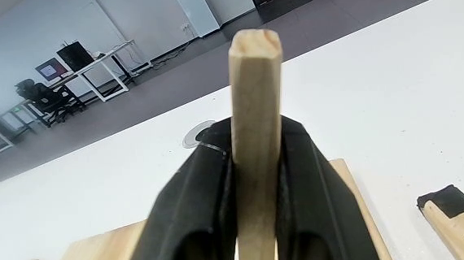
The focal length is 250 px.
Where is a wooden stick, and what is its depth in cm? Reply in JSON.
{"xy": [250, 91], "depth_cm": 6.2}
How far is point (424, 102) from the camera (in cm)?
22.5
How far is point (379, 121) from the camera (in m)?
0.230
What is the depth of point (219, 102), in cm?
43.8
